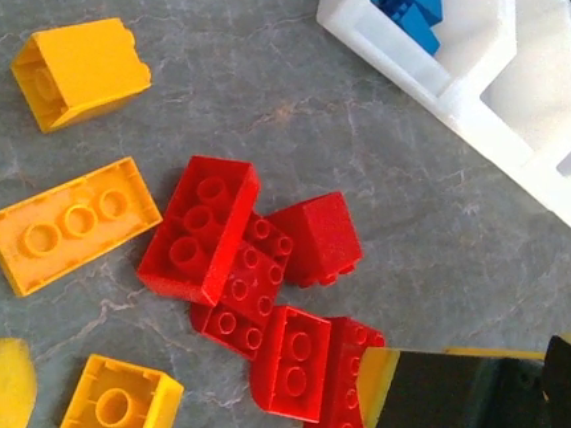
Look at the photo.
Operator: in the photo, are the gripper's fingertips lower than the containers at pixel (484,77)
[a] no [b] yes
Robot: b
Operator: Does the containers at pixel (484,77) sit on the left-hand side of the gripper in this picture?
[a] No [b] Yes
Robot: a
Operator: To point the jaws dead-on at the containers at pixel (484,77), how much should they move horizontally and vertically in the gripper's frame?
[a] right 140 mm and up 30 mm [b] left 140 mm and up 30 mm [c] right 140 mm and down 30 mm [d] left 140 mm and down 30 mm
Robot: c
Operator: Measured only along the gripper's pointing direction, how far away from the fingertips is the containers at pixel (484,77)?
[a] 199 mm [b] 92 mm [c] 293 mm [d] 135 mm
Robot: c
